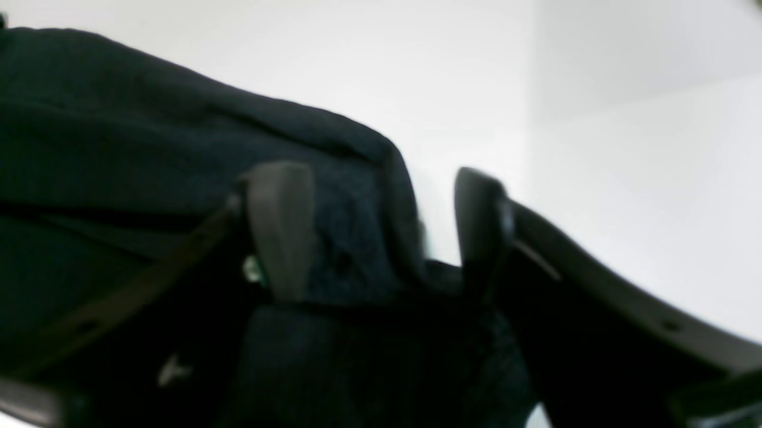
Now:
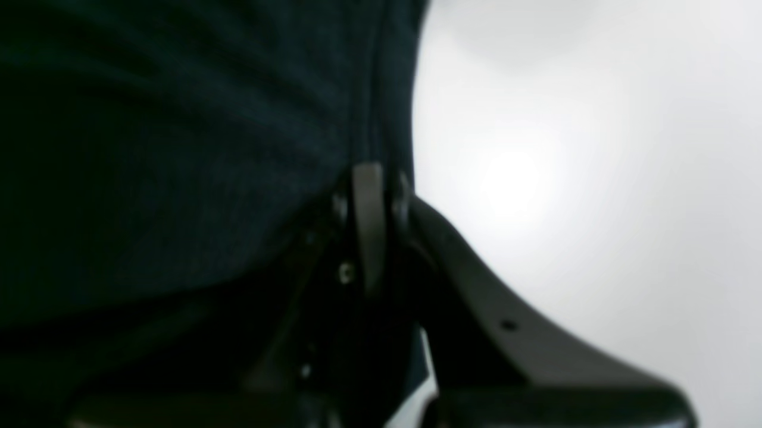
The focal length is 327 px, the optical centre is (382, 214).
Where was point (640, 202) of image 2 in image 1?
out of view
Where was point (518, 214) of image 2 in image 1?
out of view
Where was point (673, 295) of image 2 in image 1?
out of view
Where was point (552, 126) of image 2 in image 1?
out of view
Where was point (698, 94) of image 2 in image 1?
out of view
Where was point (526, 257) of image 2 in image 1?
out of view
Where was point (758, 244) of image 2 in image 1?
out of view
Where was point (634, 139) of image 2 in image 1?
out of view
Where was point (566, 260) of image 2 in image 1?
out of view
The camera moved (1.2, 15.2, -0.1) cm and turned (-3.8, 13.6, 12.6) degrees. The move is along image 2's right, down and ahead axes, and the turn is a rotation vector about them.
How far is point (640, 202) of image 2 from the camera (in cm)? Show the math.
Same point in image 1: out of view, so can't triangulate
Estimated depth ≈ 14.8 cm
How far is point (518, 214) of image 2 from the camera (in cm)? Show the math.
Same point in image 1: out of view, so can't triangulate
Estimated depth ≈ 14.1 cm
